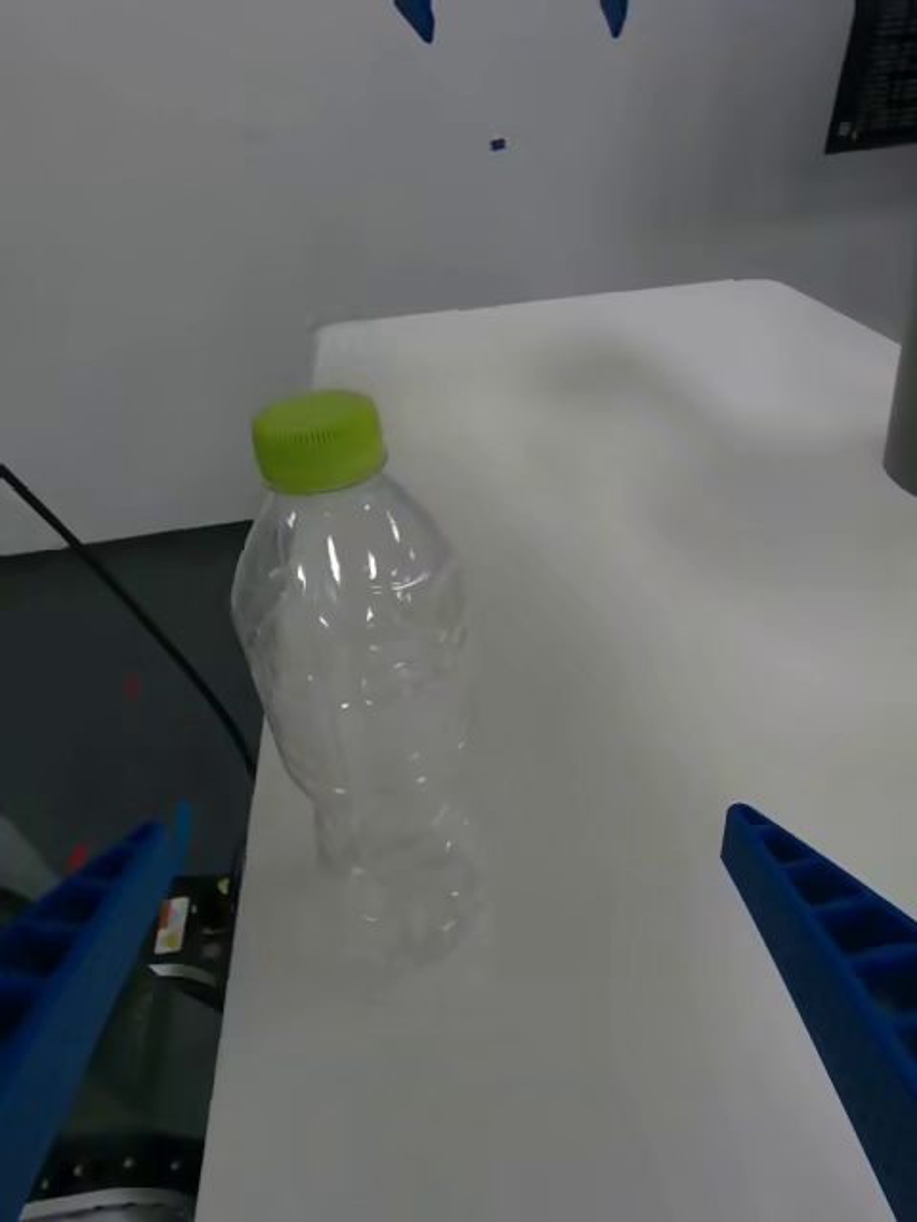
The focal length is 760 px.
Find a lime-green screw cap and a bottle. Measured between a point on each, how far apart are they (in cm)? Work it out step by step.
Lime-green screw cap: at (323, 440), depth ≈ 17.1 cm
Bottle: at (352, 625), depth ≈ 18.8 cm
Offset across the image ≈ 4.3 cm
Depth offset = 18.8 − 17.1 = 1.7 cm
Distance = √(offset across the image² + depth offset²) = √(4.3² + 1.7²) = 4.6 cm
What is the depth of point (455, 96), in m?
1.507
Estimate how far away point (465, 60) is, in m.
1.473
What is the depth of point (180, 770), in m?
1.361
